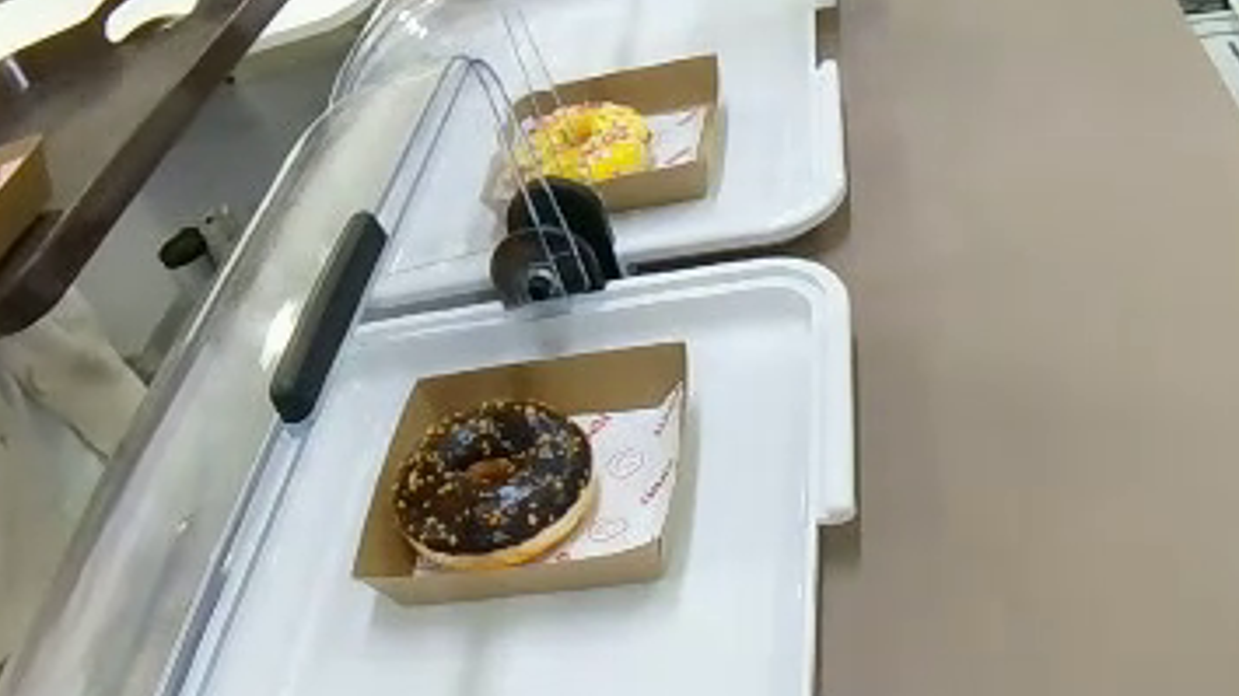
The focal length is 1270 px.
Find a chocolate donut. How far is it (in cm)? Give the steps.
Pixel: (498, 480)
Edges: (393, 491), (592, 477)
Size in pixels = √((592 − 393)² + (491 − 477)²) = 199 px
Physical size ≈ 9.1 cm
Distance from the camera = focal length × physical size / size in pixels = 1270 × 9.1 / 199 = 58.1 cm
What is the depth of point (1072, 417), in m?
0.537
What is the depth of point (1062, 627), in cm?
46.3
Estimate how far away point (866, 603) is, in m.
0.498
